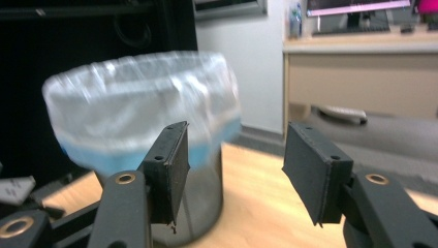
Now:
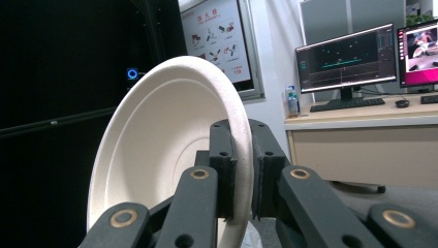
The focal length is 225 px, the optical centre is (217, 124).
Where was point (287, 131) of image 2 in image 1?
[284, 55]
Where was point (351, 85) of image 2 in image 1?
[361, 11]
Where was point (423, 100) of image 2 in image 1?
[429, 29]
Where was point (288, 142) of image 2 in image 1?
[284, 66]
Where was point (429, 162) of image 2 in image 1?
[413, 91]
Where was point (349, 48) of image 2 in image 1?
out of view
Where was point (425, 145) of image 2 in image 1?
[415, 73]
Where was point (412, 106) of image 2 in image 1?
[417, 35]
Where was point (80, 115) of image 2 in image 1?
[69, 11]
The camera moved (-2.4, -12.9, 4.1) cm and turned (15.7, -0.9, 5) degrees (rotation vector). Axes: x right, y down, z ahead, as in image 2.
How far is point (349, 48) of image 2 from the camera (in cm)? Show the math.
Match in image 1: out of view, so can't triangulate
Estimated depth ≈ 148.0 cm
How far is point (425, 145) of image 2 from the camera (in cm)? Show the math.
Match in image 1: (415, 73)
Lens distortion: small
With the camera's turn undone = (415, 73) rotated by (-15.7, 0.9, -5) degrees = (412, 118)
Shift in y = 118 - 145 = -27 px
Pixels from centre = 118 - 124 = -6 px
Depth = (focal length * move down - pixels from centre * move ahead) / shift = (225 * (-12.9) - (-6) * 4.1) / (-27) = (-2902.5 - (-24.6)) / (-27) = -2877.9 / (-27) = 106.6 cm
